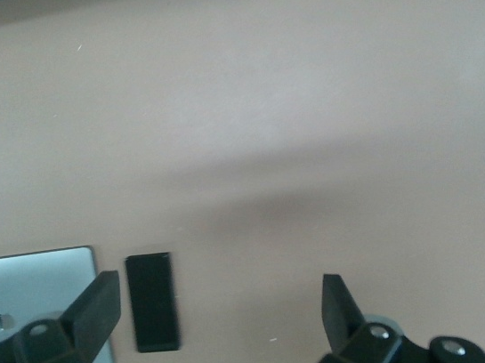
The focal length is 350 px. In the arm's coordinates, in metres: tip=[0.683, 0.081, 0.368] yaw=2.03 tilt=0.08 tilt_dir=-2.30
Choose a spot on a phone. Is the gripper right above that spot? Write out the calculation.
Phone: pixel (153, 302)
Where the gripper would land: (245, 184)
Offset right in the picture ≈ -0.150 m
Offset up in the picture ≈ -0.187 m
Picture right, in the arm's axes = (cos(yaw), sin(yaw)) = (cos(2.03), sin(2.03)) = (-0.443, 0.896)
Picture up, in the arm's axes = (-sin(yaw), cos(yaw)) = (-0.896, -0.443)
Move = offset right × picture right + offset up × picture up = -0.150 × (-0.443, 0.896) + (-0.187) × (-0.896, -0.443) = (0.234, -0.052) m
New position = tip + move = (0.683, 0.081) + (0.234, -0.052) = (0.917, 0.029) m
Length of the move = √(0.234² + (-0.052)²) = 0.240 m
Lined up (within 0.02 m)? 0.240 ≥ 0.02, so no
